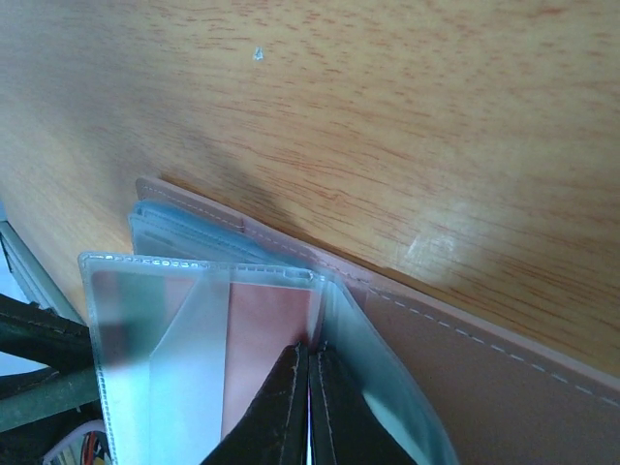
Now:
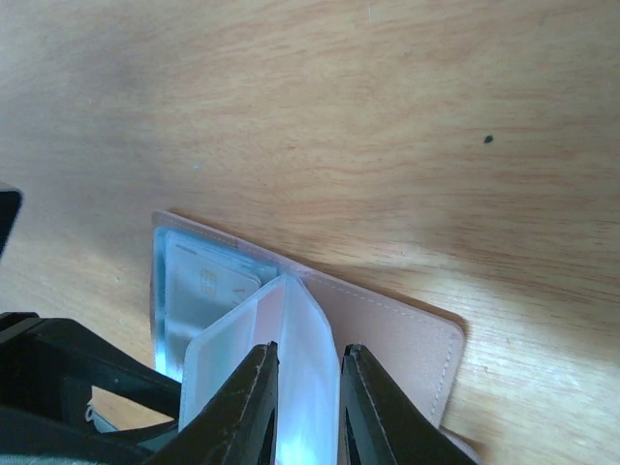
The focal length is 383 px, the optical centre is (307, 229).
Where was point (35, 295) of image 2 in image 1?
[50, 218]
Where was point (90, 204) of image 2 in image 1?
[94, 113]
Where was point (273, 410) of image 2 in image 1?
on the gripper
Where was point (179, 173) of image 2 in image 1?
[224, 71]
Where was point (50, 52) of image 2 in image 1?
out of view
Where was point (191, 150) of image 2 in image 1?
[249, 21]
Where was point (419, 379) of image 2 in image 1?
out of view
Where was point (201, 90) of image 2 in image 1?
out of view
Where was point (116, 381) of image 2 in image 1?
moved
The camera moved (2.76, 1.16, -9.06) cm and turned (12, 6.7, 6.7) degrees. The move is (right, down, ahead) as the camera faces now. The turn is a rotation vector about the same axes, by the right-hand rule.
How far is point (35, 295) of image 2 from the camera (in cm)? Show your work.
Same point in image 1: (50, 218)
Lens distortion: small
With the camera's turn undone = (50, 218) rotated by (-12, -6.7, -6.7) degrees = (-23, 339)
Parallax in x = -23 - 35 = -58 px
Pixels from centre = -23 - 307 = -330 px
Depth = (focal length · move right - pixels from centre · move ahead) / parallax = (383 · 2.76 - (-330) · (-9.06)) / (-58) = (1057.08 - 2989.8) / (-58) = -1932.72 / (-58) = 33.3 cm
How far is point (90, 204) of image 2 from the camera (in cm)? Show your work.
Same point in image 1: (94, 113)
Lens distortion: small
With the camera's turn undone = (94, 113) rotated by (-12, -6.7, -6.7) degrees = (32, 220)
Parallax in x = 32 - 90 = -58 px
Pixels from centre = 32 - 307 = -275 px
Depth = (focal length · move right - pixels from centre · move ahead) / parallax = (383 · 2.76 - (-275) · (-9.06)) / (-58) = (1057.08 - 2491.5) / (-58) = -1434.42 / (-58) = 24.7 cm
